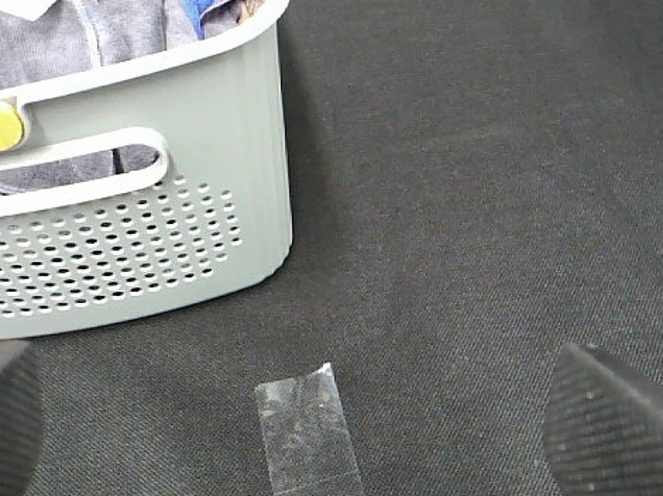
Input: My fingers vs the grey basket at x=131, y=255: how far apart, left to right?
A. 8.4 cm to the left B. 8.4 cm to the right
Output: A.
Input: Along the approach vector, what's the offset from the TCP to the grey basket at x=131, y=255?
A. 11.2 cm B. 23.3 cm C. 101.4 cm D. 48.6 cm
Output: B.
